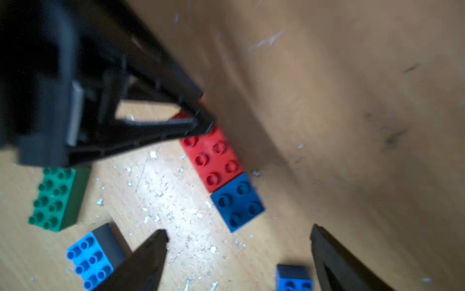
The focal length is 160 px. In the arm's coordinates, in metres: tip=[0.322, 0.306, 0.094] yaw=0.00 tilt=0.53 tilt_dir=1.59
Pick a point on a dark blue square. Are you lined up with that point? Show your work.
Dark blue square: pixel (236, 200)
Going straight down, the gripper lands at: (235, 220)
Gap right in the image ≈ 0.001 m
Gap up in the image ≈ 0.014 m
Image right, in the arm's axes = (cos(yaw), sin(yaw)) = (cos(0.00), sin(0.00)) = (1.000, 0.000)
Image up, in the arm's axes = (-sin(yaw), cos(yaw)) = (0.000, 1.000)
Move = gap right * image right + gap up * image up = 0.001 * (1.000, 0.000) + 0.014 * (0.000, 1.000) = (0.001, 0.014) m
New position = tip + move = (0.322, 0.306) + (0.001, 0.014) = (0.323, 0.320) m
Length of the move = sqrt(0.001^2 + 0.014^2) = 0.014 m
Lined up (within 0.02 m)? 0.014 < 0.02, so yes
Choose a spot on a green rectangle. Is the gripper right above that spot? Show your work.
Green rectangle: pixel (57, 203)
Going straight down, the gripper lands at: (235, 220)
Gap right in the image ≈ -0.184 m
Gap up in the image ≈ -0.002 m
Image right, in the arm's axes = (cos(yaw), sin(yaw)) = (cos(0.00), sin(0.00)) = (1.000, 0.000)
Image up, in the arm's axes = (-sin(yaw), cos(yaw)) = (0.000, 1.000)
Move = gap right * image right + gap up * image up = -0.184 * (1.000, 0.000) + (-0.002) * (0.000, 1.000) = (-0.184, -0.002) m
New position = tip + move = (0.322, 0.306) + (-0.184, -0.002) = (0.138, 0.304) m
Length of the move = sqrt((-0.184)^2 + (-0.002)^2) = 0.184 m
Lined up (within 0.02 m)? 0.184 >= 0.02, so no
